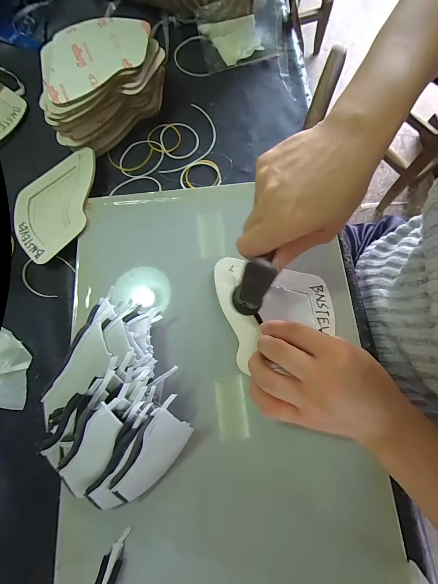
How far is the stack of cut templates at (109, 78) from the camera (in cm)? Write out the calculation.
Endpoints: (100, 17), (99, 155)
Real span ≈ 17.6 cm
Span in pixels = √((100 − 99)² + (155 − 17)²) = 138 px
Focal length ≈ 260 px
Depth = focal length × real span ÷ span in pixels = 260 × 17.6 ÷ 138 = 33.2 cm
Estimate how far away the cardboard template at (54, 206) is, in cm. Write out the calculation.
Endpoints: (15, 234), (95, 162)
Real span ≈ 13.0 cm
Span in pixels = √((95 − 15)² + (234 − 162)²) = 108 px
Depth = focal length × real span ÷ span in pixels = 260 × 13.0 ÷ 108 = 31.3 cm
